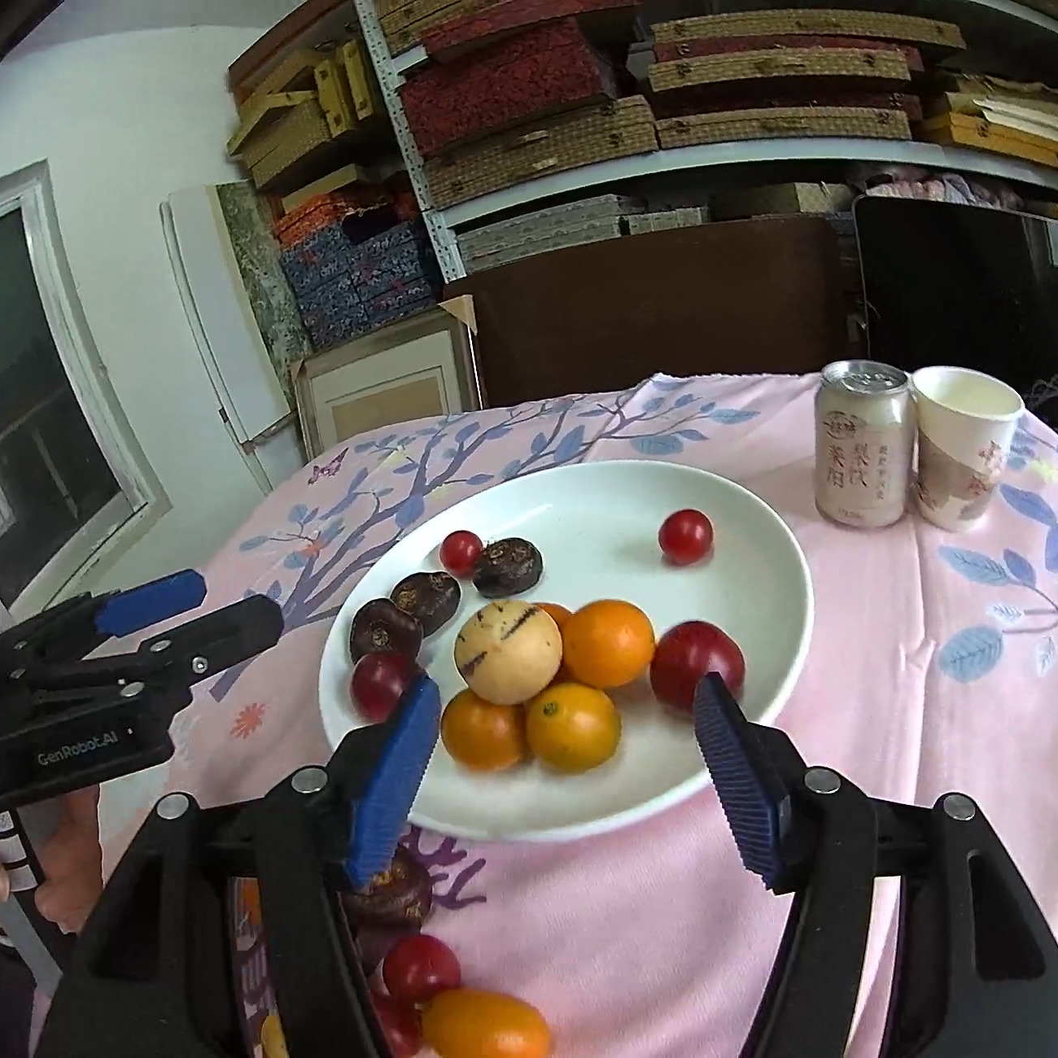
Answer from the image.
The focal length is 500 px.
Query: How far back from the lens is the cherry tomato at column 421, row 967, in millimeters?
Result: 123 millimeters or so.
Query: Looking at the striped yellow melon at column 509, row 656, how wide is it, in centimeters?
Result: Best guess: 4.0 centimeters.
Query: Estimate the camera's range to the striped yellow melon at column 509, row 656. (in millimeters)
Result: 172 millimeters from the camera.
